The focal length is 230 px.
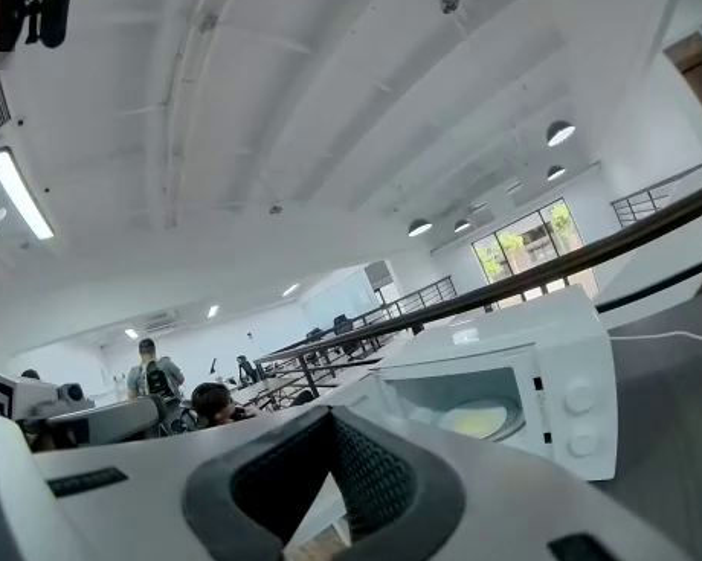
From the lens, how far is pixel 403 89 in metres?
2.334

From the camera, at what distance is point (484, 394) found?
17.70 inches

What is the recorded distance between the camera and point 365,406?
437 mm

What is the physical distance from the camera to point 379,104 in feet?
8.418
